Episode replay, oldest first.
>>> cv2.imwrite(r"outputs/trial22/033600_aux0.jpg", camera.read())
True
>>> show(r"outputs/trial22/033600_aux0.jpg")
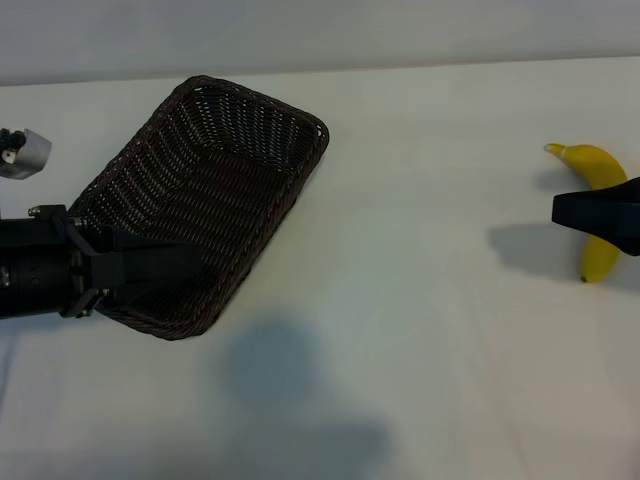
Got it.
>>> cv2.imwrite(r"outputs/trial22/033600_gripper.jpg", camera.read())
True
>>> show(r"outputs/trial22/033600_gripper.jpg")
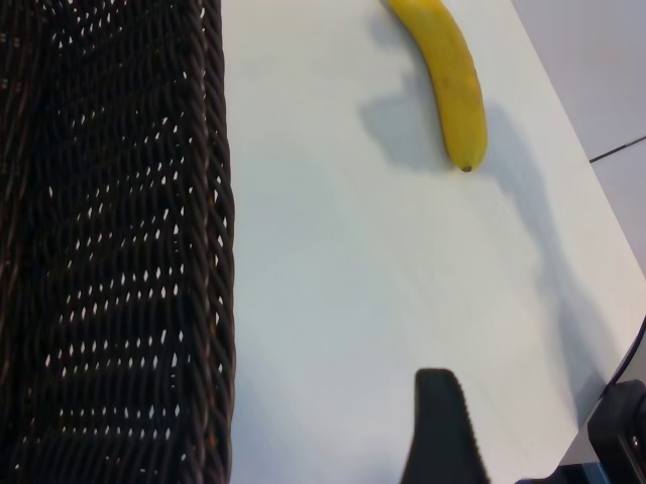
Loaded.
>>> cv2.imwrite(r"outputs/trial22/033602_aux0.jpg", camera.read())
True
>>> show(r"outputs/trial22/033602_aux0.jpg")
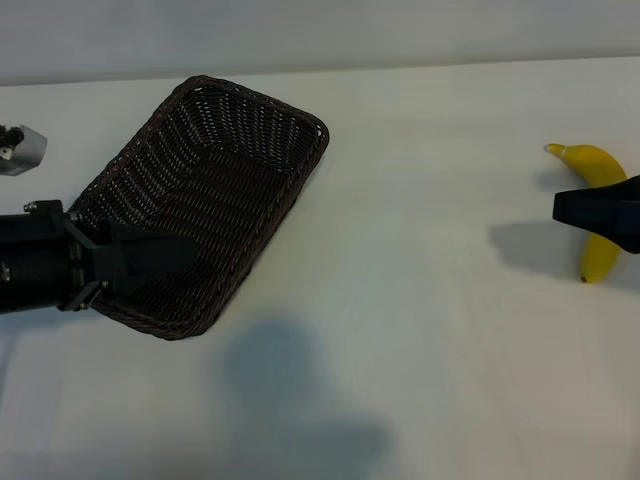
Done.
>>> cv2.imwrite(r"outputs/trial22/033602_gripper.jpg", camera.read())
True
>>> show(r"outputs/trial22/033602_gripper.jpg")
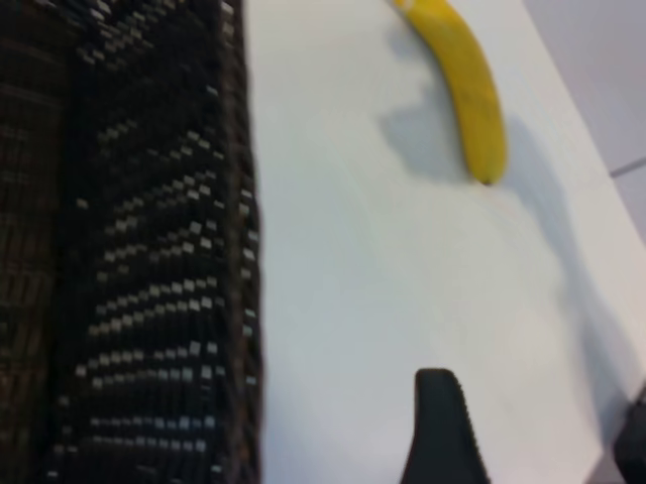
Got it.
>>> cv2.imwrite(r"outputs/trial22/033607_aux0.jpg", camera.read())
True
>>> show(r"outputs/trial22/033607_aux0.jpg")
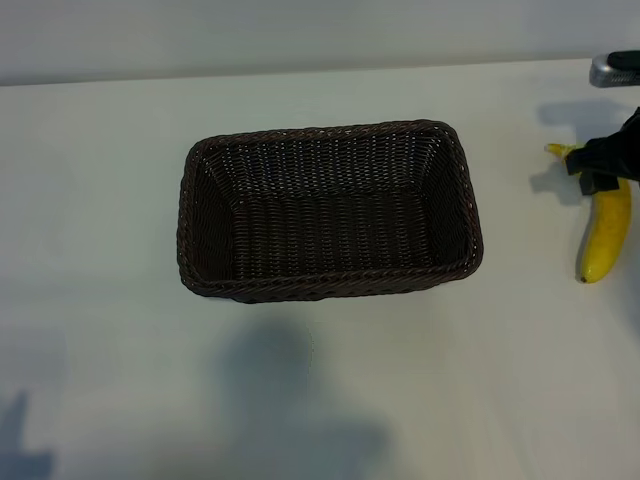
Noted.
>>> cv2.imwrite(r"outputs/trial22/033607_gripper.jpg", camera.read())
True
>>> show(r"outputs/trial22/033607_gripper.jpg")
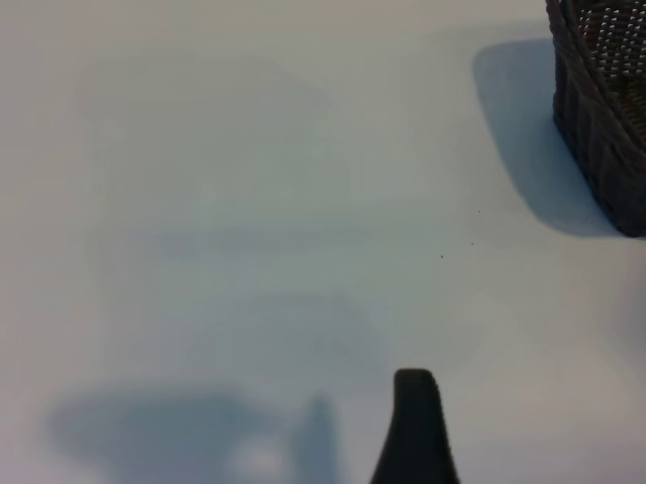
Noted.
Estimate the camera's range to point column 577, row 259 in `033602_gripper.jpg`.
~0.490 m

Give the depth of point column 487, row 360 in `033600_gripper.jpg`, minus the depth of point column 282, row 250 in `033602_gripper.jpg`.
0.117 m

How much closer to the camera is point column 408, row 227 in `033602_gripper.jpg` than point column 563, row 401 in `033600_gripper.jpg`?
0.094 m

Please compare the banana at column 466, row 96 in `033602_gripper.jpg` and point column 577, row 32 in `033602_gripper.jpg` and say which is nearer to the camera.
the banana at column 466, row 96 in `033602_gripper.jpg`

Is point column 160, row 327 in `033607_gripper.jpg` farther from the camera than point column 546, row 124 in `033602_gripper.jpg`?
no

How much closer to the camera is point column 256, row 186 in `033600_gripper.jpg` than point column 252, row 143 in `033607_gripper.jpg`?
0.067 m

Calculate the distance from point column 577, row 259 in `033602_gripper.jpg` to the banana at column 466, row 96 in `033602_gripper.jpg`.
~0.213 m

